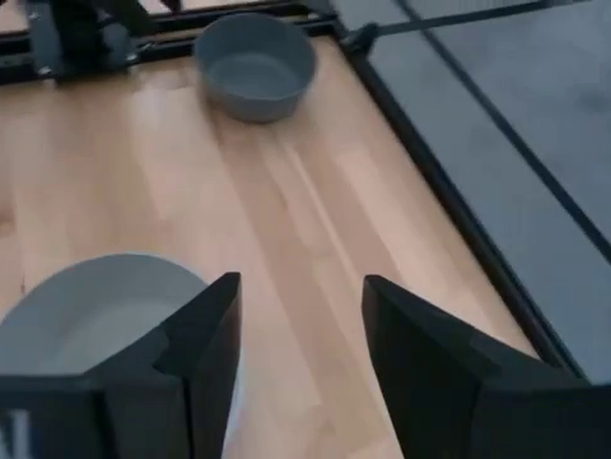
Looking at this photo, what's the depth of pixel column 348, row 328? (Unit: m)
0.43
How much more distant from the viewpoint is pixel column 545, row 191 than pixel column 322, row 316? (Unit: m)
1.37
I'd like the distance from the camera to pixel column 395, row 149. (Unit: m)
0.57
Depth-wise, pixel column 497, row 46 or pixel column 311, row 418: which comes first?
pixel column 311, row 418
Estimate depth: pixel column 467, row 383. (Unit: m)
0.06
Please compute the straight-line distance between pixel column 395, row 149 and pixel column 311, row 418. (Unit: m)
0.36
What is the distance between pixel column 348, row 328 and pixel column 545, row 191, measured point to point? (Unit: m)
1.69
